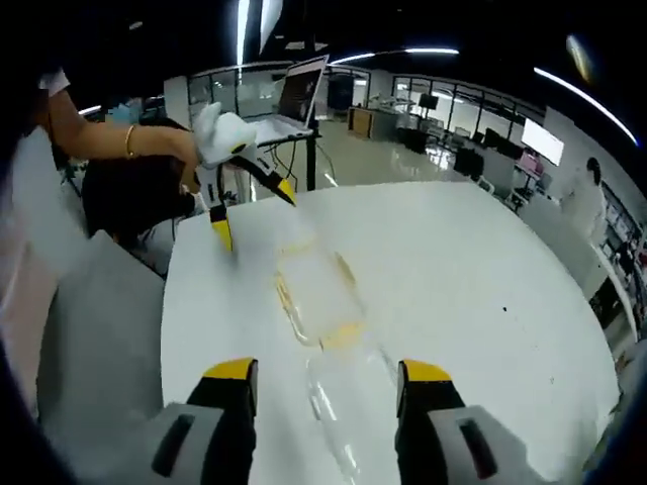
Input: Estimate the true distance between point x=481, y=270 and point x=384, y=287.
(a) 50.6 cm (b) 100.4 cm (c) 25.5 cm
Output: (c)
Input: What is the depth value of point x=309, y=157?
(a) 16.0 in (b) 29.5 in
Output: (b)
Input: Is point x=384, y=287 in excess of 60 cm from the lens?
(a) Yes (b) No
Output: (b)
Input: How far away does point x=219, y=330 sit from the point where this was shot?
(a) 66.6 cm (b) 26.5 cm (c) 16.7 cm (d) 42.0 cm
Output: (b)
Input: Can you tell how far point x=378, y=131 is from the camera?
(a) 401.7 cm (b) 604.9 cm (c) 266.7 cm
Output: (a)
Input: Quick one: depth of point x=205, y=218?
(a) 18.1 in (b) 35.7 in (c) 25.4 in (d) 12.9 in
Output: (a)
